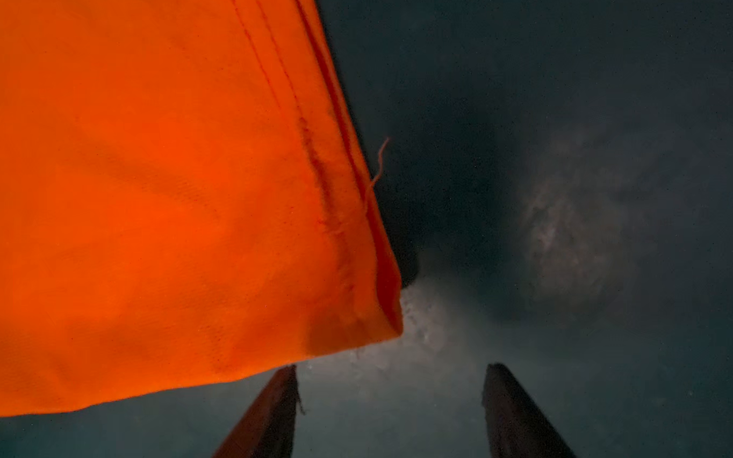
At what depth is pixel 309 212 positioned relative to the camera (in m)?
0.109

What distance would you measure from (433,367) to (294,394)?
0.047 metres

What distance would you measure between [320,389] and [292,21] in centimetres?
11.4

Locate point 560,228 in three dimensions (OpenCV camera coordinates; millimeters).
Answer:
(55, 0, 99)

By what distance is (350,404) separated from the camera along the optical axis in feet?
0.448

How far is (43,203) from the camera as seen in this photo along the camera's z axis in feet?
0.416

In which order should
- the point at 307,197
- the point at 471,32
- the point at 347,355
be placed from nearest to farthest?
the point at 471,32 < the point at 307,197 < the point at 347,355

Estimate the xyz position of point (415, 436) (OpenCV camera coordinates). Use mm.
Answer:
(18, 68, 136)

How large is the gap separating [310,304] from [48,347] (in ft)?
0.352

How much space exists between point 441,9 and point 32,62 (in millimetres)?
122

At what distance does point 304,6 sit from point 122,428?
0.173 m

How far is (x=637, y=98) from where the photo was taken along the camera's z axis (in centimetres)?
8.4

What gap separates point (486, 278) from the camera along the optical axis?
0.358 ft

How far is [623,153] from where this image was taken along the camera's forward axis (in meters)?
0.089

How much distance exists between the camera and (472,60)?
0.089 m

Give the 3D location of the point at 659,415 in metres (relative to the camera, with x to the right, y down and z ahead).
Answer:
(0.090, 0.053, 0.113)

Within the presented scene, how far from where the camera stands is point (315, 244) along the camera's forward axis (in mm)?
111

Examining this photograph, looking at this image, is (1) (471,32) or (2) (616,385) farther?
(2) (616,385)

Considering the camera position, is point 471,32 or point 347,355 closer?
point 471,32

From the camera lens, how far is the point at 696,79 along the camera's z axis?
0.080 m

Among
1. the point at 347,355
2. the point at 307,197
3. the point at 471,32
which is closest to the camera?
the point at 471,32

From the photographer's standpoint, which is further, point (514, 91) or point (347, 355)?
point (347, 355)

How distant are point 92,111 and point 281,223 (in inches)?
2.58
